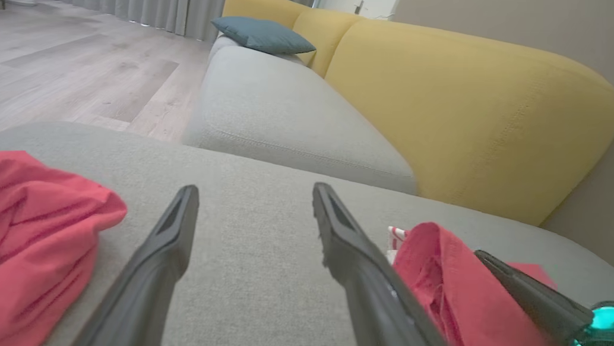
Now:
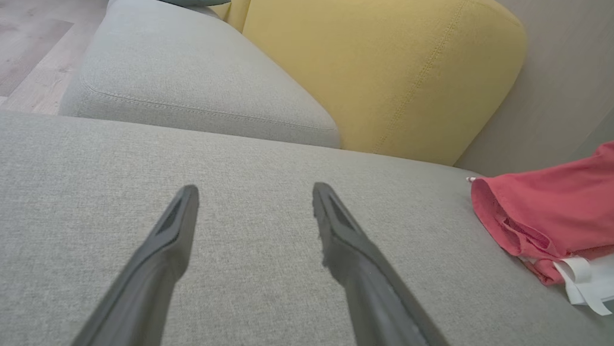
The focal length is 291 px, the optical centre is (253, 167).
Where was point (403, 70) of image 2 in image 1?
[484, 128]
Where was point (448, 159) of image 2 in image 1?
[532, 219]
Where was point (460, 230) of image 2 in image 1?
hidden
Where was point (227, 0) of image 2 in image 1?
[313, 49]
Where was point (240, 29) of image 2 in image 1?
[323, 75]
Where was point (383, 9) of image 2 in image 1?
[467, 70]
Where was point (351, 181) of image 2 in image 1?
hidden
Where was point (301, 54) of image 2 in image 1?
[382, 104]
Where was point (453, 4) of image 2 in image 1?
[538, 70]
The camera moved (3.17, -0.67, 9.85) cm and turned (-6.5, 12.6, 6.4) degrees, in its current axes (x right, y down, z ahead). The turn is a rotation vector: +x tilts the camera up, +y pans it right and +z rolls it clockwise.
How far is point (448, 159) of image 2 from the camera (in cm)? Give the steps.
Same point in image 1: (532, 219)
Lens distortion: too large to triangulate
Depth by eye ≈ 71.8 cm
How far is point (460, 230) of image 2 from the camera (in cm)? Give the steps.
Same point in image 1: hidden, so can't triangulate
Depth by eye ≈ 31.9 cm
